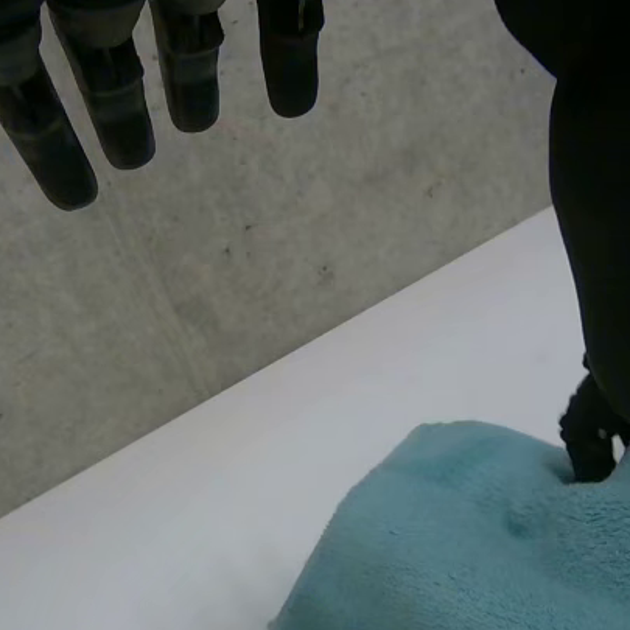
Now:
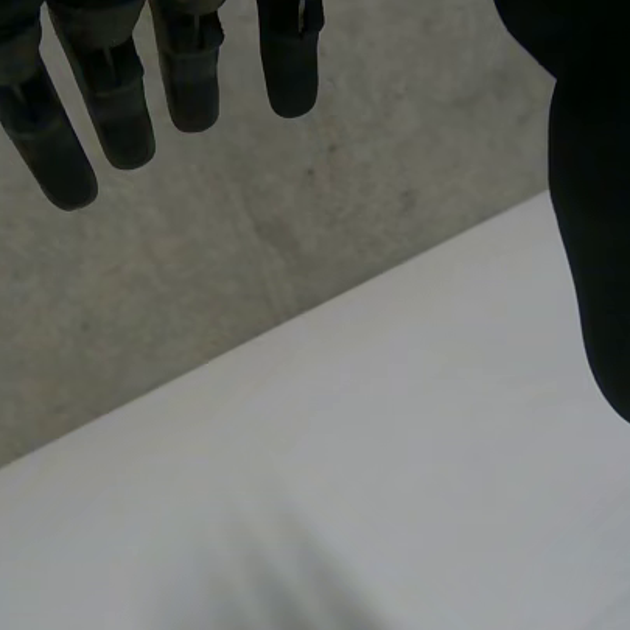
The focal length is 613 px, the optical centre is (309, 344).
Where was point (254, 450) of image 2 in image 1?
[166, 545]
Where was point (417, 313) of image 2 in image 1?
[332, 390]
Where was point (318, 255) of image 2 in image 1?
[238, 331]
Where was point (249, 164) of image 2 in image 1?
[165, 246]
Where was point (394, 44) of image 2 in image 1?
[303, 128]
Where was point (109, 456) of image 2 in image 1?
[22, 554]
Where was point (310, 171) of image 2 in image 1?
[227, 250]
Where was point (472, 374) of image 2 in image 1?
[377, 457]
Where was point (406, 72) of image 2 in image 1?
[317, 153]
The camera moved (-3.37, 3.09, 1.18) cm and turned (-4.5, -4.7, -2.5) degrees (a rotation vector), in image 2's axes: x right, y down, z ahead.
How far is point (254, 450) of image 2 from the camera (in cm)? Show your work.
Same point in image 1: (166, 545)
Lens distortion: small
Corrected for the turn = (166, 545) rotated by (4.5, 4.7, 2.5) degrees = (213, 485)
Shift in x = 213 - 254 = -41 px
Pixels from centre = 213 - 309 = -96 px
Depth = (focal length * move right - pixels from centre * move ahead) / shift = (613 * (-3.37) - (-96) * 1.18) / (-41) = (-2065.81 - (-113.28)) / (-41) = -1952.53 / (-41) = 47.6 cm
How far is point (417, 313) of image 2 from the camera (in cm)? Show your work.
Same point in image 1: (332, 390)
Lens distortion: small
Corrected for the turn = (332, 390) rotated by (4.5, 4.7, 2.5) degrees = (382, 344)
Shift in x = 382 - 417 = -35 px
Pixels from centre = 382 - 309 = 73 px
Depth = (focal length * move right - pixels from centre * move ahead) / shift = (613 * (-3.37) - 73 * 1.18) / (-35) = (-2065.81 - 86.14) / (-35) = -2151.95 / (-35) = 61.5 cm
